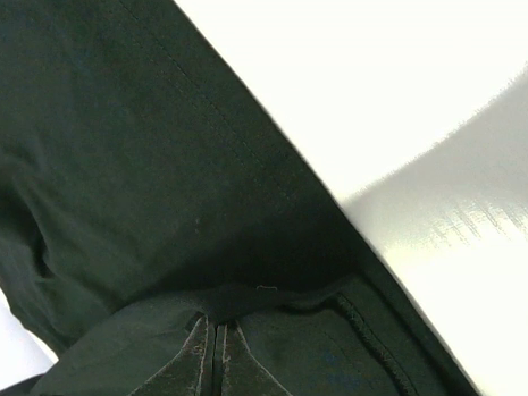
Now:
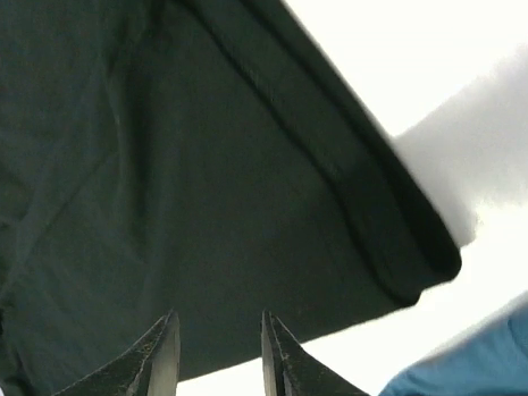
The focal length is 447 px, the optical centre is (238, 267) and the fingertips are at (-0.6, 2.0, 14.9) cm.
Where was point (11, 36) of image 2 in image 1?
[69, 142]
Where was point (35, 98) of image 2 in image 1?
[92, 192]
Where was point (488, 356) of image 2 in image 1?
out of view
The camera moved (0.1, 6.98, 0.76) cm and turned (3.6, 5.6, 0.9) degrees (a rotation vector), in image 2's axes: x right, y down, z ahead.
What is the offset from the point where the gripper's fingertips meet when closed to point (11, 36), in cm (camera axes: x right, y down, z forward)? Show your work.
Same point in image 1: (69, 142)
Lens distortion: small
With the camera's turn undone = (69, 142) rotated by (-3.6, -5.6, -0.9) degrees = (18, 170)
Parallax in y = 170 − 36 = 134 px
Pixels from centre = 170 − 267 = -97 px
Depth = (focal length × move down − pixels from centre × move ahead) / parallax = (447 × 6.98 − (-97) × 0.76) / 134 = (3120.06 − (-73.72)) / 134 = 3193.78 / 134 = 23.8 cm
Right of the camera ≈ -12.2 cm
Down from the camera ≈ -12.5 cm
Offset = (right, down, depth) − fingertips = (-12.2, -12.5, 23.8) − (-0.6, 2.0, 14.9) = (-11.6, -14.5, 8.9) cm
Would the fingertips close on that exact spot? no
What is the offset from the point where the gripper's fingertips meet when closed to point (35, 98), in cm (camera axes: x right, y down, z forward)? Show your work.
Same point in image 1: (92, 192)
Lens distortion: small
With the camera's turn undone = (92, 192) rotated by (-3.6, -5.6, -0.9) degrees = (42, 221)
Parallax in y = 221 − 98 = 123 px
Pixels from centre = 221 − 267 = -46 px
Depth = (focal length × move down − pixels from centre × move ahead) / parallax = (447 × 6.98 − (-46) × 0.76) / 123 = (3120.06 − (-34.96)) / 123 = 3155.02 / 123 = 25.7 cm
Right of the camera ≈ -11.8 cm
Down from the camera ≈ -9.9 cm
Offset = (right, down, depth) − fingertips = (-11.8, -9.9, 25.7) − (-0.6, 2.0, 14.9) = (-11.2, -11.9, 10.8) cm
Would the fingertips close on that exact spot? no
